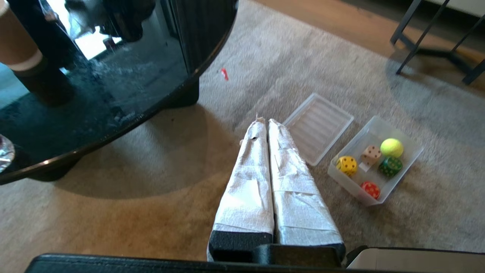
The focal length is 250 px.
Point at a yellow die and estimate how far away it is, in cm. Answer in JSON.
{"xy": [347, 167], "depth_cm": 76.7}
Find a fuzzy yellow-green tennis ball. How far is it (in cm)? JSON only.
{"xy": [391, 146], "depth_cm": 80.0}
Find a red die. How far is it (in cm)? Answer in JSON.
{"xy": [369, 187], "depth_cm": 73.3}
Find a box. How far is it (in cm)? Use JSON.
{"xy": [377, 131], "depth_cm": 86.3}
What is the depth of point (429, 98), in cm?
98.2
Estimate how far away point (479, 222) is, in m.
0.737
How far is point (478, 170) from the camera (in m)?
0.822
